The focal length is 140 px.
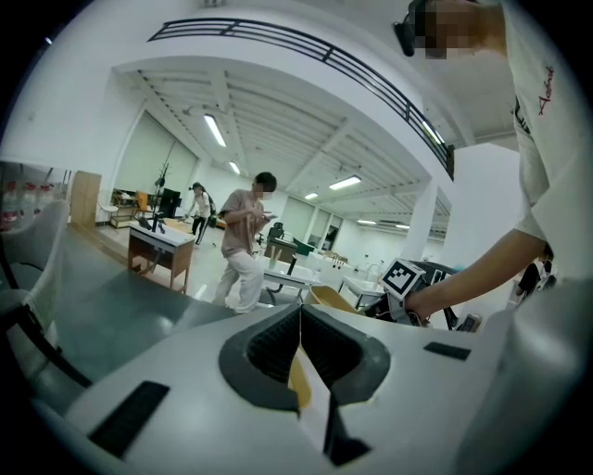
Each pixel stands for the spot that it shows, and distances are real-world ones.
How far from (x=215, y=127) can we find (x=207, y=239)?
288.3 centimetres

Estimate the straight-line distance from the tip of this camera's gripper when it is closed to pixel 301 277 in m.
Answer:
1.296

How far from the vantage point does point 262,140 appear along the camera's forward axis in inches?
115.25

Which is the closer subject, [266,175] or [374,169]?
[266,175]

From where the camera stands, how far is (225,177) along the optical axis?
480.3 centimetres

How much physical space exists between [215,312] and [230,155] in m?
5.040

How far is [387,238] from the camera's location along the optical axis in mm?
5088

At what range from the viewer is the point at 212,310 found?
1090mm

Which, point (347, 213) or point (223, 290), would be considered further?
point (347, 213)

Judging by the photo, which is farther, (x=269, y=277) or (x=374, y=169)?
(x=374, y=169)

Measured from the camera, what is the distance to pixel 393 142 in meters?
1.374

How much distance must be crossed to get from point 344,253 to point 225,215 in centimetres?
481.7

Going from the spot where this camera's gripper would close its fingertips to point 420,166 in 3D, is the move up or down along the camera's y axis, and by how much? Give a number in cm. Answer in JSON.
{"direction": "up", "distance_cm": 104.5}

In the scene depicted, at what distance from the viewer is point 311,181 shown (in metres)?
4.547

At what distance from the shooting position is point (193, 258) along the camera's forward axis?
229.1cm

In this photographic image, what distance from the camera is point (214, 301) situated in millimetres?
1316

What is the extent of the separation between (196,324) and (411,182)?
12.685 ft

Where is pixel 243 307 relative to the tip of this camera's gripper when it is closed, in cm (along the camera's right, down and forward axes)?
(-47.9, 55.1, 94.9)

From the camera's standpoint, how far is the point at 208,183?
4655 millimetres

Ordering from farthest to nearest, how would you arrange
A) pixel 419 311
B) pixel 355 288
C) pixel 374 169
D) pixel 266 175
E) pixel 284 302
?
pixel 374 169 > pixel 355 288 > pixel 284 302 > pixel 266 175 > pixel 419 311

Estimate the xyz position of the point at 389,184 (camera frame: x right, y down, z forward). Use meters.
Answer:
(2.112, -1.209, 2.842)

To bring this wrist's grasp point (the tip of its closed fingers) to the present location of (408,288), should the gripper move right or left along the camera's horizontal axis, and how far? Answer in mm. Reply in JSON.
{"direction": "right", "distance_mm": 201}

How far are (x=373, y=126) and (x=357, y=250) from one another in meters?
4.629

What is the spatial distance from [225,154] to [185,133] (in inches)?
60.83

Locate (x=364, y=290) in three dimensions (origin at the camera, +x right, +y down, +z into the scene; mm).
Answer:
(799, 674, 1561)

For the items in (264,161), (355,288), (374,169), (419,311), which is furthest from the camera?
(264,161)

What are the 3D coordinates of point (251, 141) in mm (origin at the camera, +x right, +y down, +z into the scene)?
(-1220, -2421, 3100)
